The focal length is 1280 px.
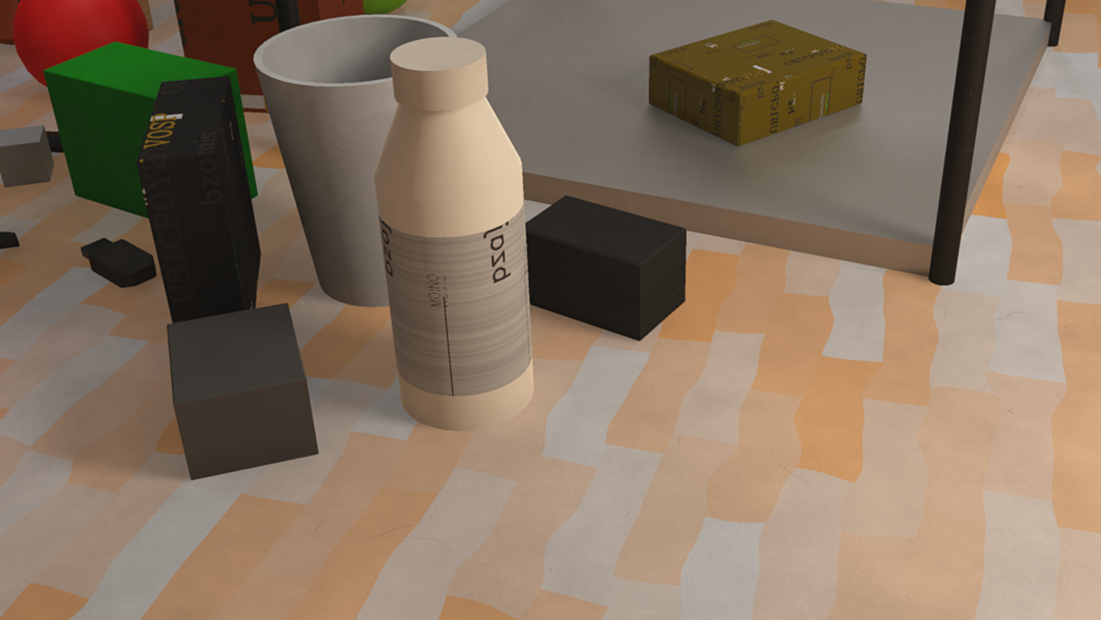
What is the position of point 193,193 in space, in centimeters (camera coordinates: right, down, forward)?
(-12.9, -4.2, 46.1)

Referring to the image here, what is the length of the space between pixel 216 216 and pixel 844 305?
9.62 inches

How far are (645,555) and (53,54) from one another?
1.552 feet

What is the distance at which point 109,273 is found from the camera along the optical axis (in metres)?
0.54

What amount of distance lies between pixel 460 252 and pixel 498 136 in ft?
0.13

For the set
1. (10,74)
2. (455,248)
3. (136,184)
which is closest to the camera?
(455,248)

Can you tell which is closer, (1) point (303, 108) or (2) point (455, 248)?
(2) point (455, 248)

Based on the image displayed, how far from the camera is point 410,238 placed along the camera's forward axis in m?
0.41

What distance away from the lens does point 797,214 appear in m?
0.55

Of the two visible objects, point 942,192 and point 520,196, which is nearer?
point 520,196

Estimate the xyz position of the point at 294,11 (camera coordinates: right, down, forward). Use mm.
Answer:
(-121, -141, 605)

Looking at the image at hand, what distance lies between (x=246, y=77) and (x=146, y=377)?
0.26 m

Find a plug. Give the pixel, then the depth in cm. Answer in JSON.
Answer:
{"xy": [119, 262], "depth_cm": 54.2}

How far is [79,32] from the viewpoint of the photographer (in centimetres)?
68.9

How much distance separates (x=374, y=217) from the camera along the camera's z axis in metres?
0.49

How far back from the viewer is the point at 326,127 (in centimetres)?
47.1

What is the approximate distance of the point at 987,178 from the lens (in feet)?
1.97

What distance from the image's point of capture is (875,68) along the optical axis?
2.246 feet

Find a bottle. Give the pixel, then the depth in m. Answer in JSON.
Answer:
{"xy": [454, 241], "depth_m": 0.409}
